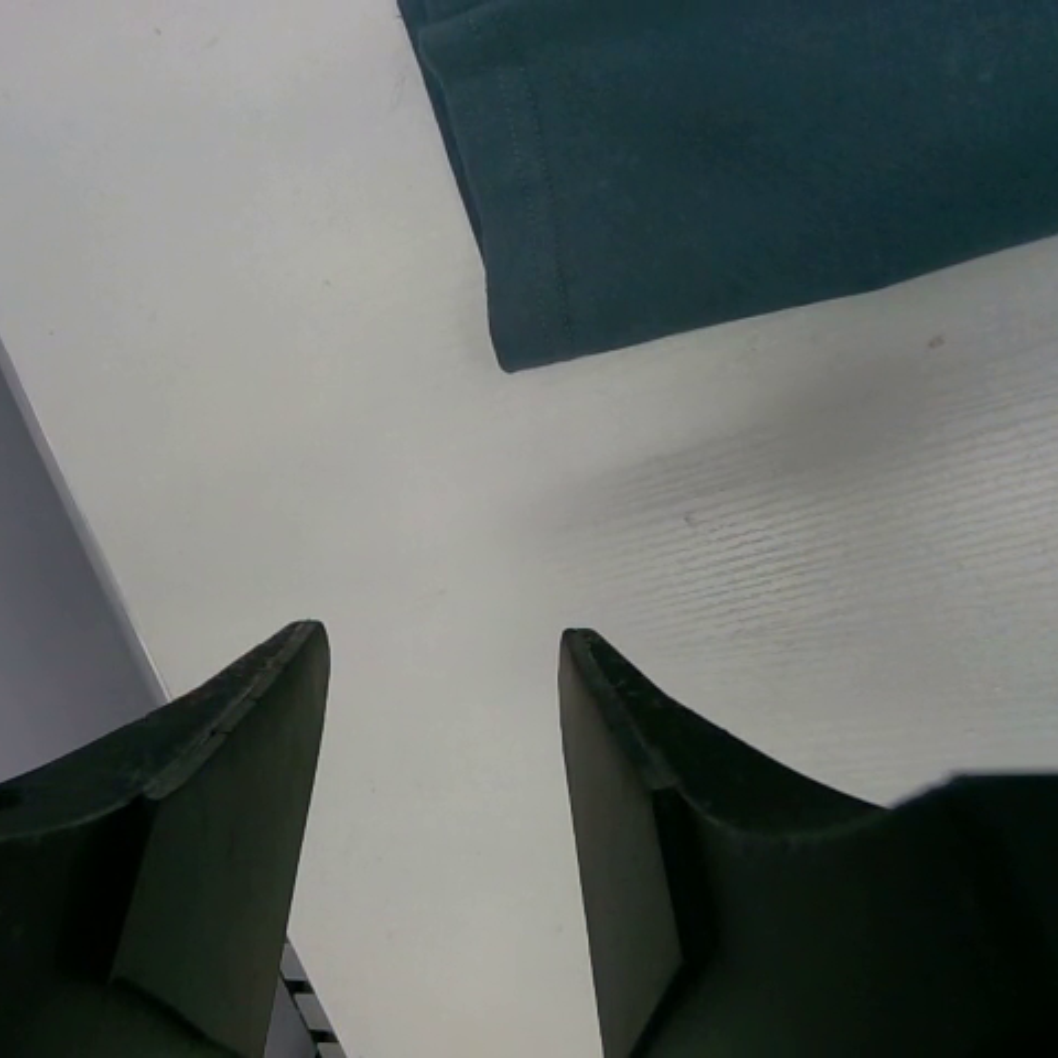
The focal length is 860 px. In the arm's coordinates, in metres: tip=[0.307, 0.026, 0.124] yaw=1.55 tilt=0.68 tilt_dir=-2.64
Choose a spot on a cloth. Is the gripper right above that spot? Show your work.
Cloth: pixel (675, 164)
Going straight down, the gripper lands at: (598, 493)
Gap right in the picture ≈ 0.017 m
Gap up in the picture ≈ 0.085 m
Picture right, in the arm's axes = (cos(yaw), sin(yaw)) = (cos(1.55), sin(1.55)) = (0.021, 1.000)
Picture up, in the arm's axes = (-sin(yaw), cos(yaw)) = (-1.000, 0.021)
Move = gap right * picture right + gap up * picture up = 0.017 * (0.021, 1.000) + 0.085 * (-1.000, 0.021) = (-0.085, 0.019) m
New position = tip + move = (0.307, 0.026) + (-0.085, 0.019) = (0.222, 0.045) m
Distance to move = sqrt((-0.085)^2 + 0.019^2) = 0.087 m
Lined up (within 0.02 m)? 0.087 >= 0.02, so no
